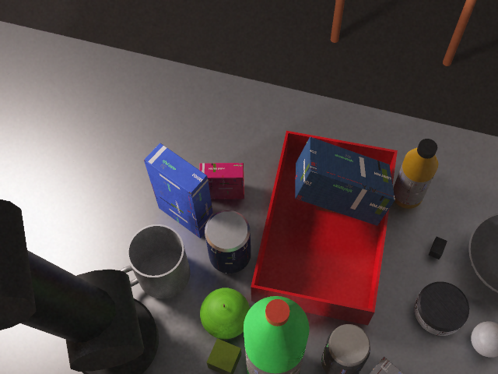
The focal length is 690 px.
Work out which of pixel 103,319 and the block seen at 437,248 is closer to the camera.
Answer:
pixel 103,319
camera to the ball seen at 485,339 distance pls
Report lengths in centimeters. Digits only.
Answer:
109.1
What distance is the bottle seen at 275,336 from the camera at? Report lengths in centimeters. Digits only.
Answer:
87.6
Need depth of the box seen at 224,180 from the camera. Report lengths in centimeters. Digits only.
Answer:
119.9
Tell me how far it is between the box seen at 224,180 and the bottle seen at 275,336. Report lengths in centimeters. Digits only.
Answer:
38.8
How far back from the lens is pixel 371,305? Report lengths in centimeters. Digits only.
Answer:
111.2
Give the depth of pixel 47,344 relative to the camera. Report lengths in centimeters. Digits only.
Answer:
115.1
